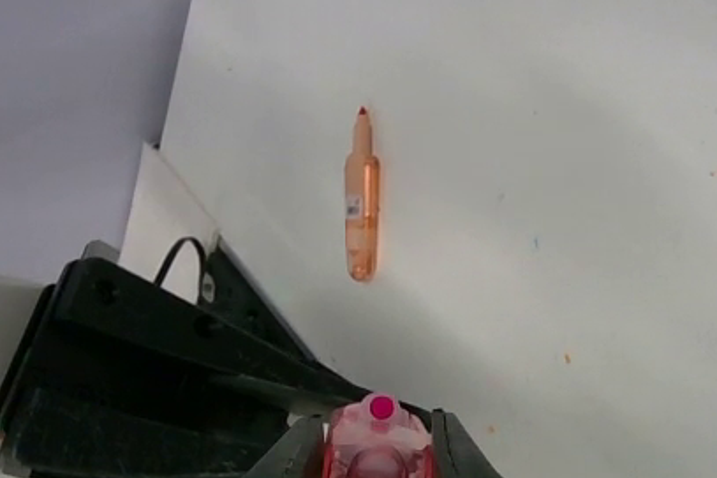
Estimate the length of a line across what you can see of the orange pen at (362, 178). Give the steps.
Real span ≈ 11.7 cm
Endpoints: (362, 108), (362, 281)
Span in the image = 281 - 108 = 173 px
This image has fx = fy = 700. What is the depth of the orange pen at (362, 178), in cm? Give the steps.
Depth = focal length × real span / span in the image = 700 × 11.7 / 173 = 47.3 cm
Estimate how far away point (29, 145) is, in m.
0.674
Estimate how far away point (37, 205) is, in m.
0.717
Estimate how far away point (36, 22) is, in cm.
61.2
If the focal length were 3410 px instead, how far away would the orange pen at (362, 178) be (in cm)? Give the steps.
Depth = focal length × real span / span in the image = 3410 × 11.7 / 173 = 230.6 cm
